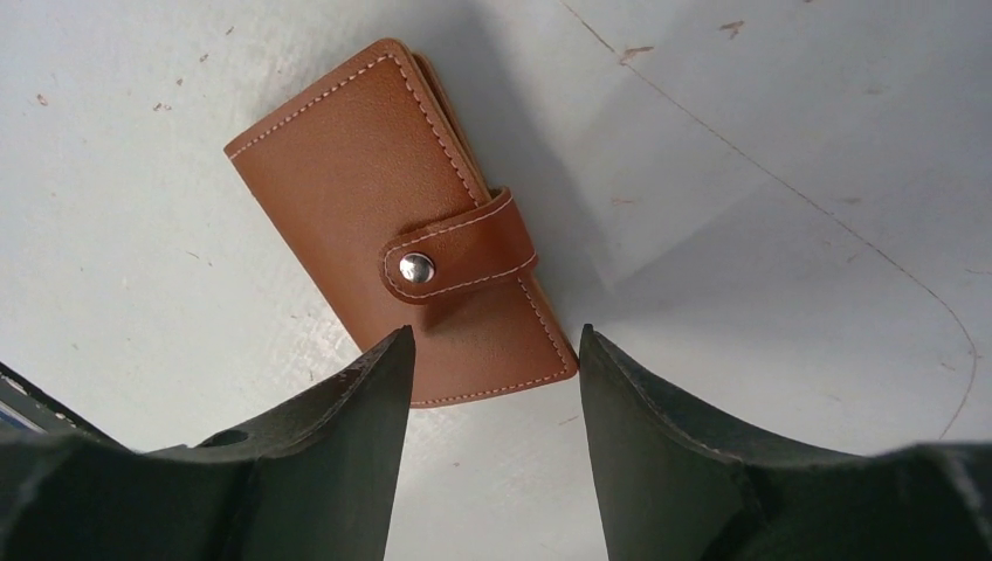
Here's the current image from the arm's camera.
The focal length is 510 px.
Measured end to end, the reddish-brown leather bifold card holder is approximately 102 mm.
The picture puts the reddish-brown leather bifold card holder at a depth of 135 mm.
